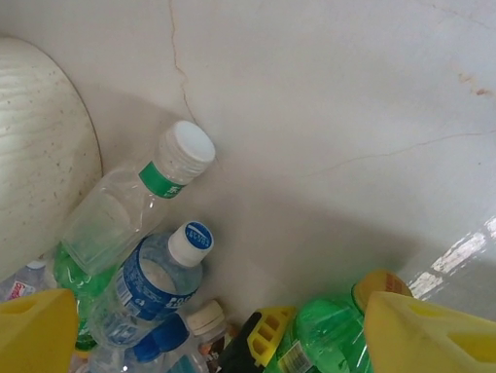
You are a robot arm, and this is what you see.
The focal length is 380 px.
**Question:** Which way across the photo must the yellow cap at (378, 280) be dragged so that it reaches the blue label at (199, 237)? Answer right or left. Format: JSON
**Answer:** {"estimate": "left"}

**Question:** If the robot picked up the green bottle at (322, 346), would it need to carry it left or right to reach the blue label? Format: JSON
**Answer:** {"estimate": "left"}

**Question:** To get to the blue label, does the green bottle need to travel up or down in the frame? Format: JSON
**Answer:** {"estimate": "up"}

